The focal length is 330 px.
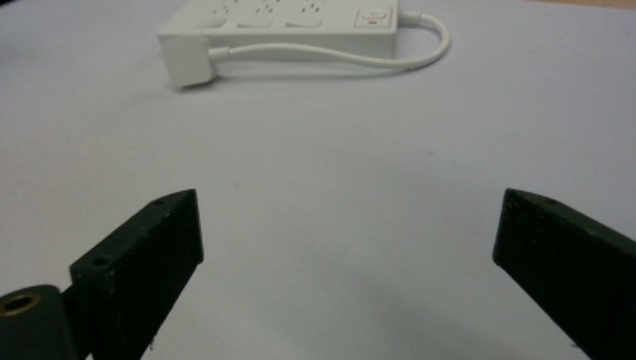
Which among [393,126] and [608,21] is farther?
[608,21]

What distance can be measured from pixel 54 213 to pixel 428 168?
0.732 ft

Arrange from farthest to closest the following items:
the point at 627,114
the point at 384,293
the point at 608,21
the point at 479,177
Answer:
1. the point at 608,21
2. the point at 627,114
3. the point at 479,177
4. the point at 384,293

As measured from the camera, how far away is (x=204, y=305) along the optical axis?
0.486ft

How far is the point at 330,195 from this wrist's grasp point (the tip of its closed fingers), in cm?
7.0

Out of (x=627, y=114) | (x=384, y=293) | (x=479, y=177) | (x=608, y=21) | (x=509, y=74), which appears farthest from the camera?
(x=608, y=21)

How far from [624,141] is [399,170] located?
130 millimetres

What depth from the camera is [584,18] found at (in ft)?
0.916

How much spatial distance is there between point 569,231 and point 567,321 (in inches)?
0.81

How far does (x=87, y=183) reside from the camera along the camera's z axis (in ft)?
0.683

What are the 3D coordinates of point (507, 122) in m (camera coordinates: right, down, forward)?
(0.121, -0.037, 0.207)

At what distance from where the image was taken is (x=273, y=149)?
21.2cm

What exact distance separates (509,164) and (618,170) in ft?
0.178

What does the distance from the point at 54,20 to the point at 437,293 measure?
0.523m

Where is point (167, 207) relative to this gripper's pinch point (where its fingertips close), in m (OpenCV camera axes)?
(-0.046, 0.000, -0.033)

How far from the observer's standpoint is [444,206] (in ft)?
0.559

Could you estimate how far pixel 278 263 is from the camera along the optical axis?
159mm

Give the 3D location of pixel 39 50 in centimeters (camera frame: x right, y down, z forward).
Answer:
(-30.0, -14.0, 35.0)

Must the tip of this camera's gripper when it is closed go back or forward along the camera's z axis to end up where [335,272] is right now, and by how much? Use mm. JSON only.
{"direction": "forward", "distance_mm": 40}

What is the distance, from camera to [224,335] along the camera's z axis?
5.46 inches

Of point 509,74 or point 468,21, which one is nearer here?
point 509,74

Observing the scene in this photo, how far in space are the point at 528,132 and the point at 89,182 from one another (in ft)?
0.914

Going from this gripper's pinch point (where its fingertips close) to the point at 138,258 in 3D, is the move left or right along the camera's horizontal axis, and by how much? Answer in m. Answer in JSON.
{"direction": "left", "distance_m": 0.045}

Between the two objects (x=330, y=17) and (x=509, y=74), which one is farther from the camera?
(x=330, y=17)

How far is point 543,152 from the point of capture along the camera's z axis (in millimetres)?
188

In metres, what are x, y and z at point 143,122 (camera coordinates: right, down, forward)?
(-0.132, -0.043, 0.246)

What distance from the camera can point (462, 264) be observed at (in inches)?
5.87
